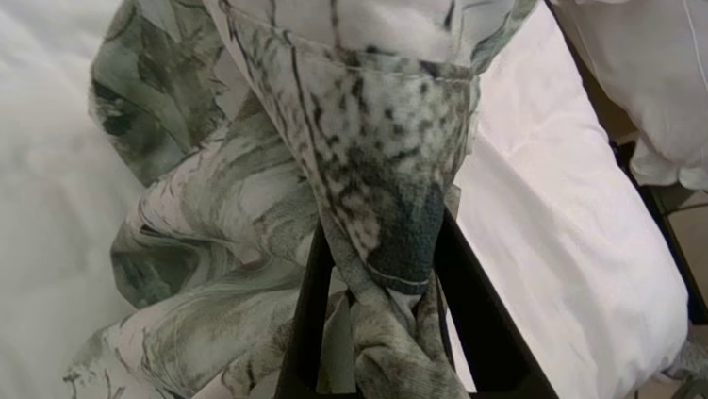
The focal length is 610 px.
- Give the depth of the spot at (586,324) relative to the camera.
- 535 mm
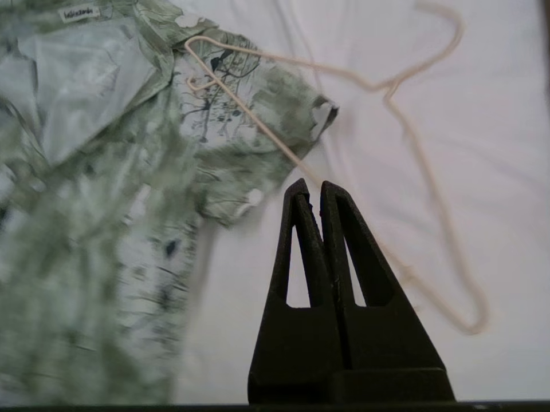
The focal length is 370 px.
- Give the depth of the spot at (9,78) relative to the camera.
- 473 mm
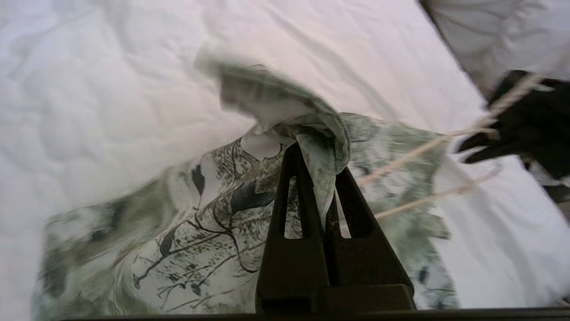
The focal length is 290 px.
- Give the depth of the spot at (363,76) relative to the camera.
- 495 mm
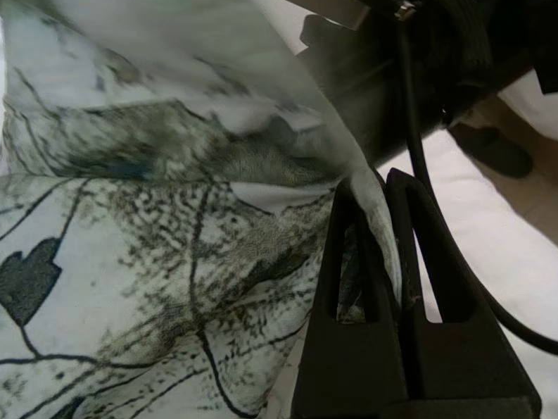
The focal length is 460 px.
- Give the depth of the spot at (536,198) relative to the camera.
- 1284 mm
